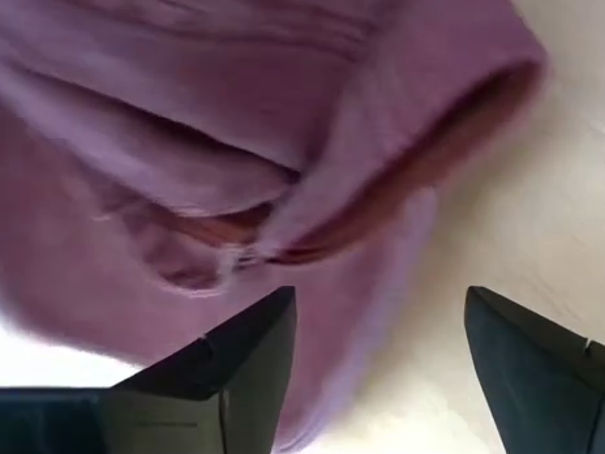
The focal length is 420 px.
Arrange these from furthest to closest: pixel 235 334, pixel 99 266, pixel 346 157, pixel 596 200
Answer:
1. pixel 99 266
2. pixel 346 157
3. pixel 596 200
4. pixel 235 334

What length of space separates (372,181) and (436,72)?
0.040m

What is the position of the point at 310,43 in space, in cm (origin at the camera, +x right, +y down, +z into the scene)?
(0.3, -6.2, 14.3)

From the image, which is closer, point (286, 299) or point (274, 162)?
point (286, 299)

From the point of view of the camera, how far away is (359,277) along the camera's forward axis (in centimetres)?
15.5

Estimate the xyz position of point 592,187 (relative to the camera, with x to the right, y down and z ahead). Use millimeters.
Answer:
(85, -12, 115)

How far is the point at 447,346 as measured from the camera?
0.141 meters

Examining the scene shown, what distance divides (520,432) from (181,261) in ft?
0.469

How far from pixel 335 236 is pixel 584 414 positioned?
10.4cm

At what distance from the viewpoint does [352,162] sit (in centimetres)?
14.2

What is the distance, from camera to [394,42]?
131mm

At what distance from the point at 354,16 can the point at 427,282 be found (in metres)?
0.092

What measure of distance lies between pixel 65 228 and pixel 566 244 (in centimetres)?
20.3

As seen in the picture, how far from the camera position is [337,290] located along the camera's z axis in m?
0.160

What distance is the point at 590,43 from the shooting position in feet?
0.377

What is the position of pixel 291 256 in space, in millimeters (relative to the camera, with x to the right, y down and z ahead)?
(-4, 11, 163)

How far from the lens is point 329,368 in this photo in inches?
6.43

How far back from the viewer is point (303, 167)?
0.497 ft

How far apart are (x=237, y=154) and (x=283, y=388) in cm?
9.2

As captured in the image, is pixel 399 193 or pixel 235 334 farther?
pixel 399 193

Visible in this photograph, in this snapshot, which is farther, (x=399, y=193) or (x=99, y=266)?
(x=99, y=266)

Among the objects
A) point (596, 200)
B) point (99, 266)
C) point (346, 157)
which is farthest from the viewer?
point (99, 266)

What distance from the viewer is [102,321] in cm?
20.1
